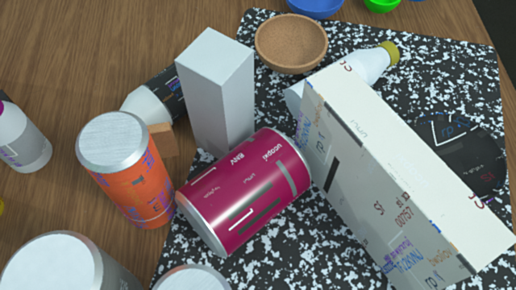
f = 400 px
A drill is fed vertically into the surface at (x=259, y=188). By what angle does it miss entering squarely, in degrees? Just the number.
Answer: 29
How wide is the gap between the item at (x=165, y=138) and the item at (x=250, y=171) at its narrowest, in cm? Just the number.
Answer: 5
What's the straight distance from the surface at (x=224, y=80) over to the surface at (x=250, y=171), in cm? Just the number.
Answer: 8
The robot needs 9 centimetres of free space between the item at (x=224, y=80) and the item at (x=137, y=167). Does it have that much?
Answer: no
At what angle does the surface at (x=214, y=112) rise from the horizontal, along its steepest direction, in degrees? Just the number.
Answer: 90
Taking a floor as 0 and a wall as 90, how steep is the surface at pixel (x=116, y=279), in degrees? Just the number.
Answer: 90
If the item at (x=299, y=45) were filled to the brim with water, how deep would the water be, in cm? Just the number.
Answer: 3
